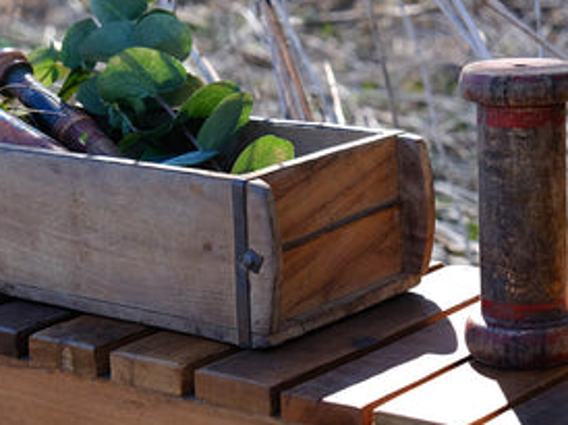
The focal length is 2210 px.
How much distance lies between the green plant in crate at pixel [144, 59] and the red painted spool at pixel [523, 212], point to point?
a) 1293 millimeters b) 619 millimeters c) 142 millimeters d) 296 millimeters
d
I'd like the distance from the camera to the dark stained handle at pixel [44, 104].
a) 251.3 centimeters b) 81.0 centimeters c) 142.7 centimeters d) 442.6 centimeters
c
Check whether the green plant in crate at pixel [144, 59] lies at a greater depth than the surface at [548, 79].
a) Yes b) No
a
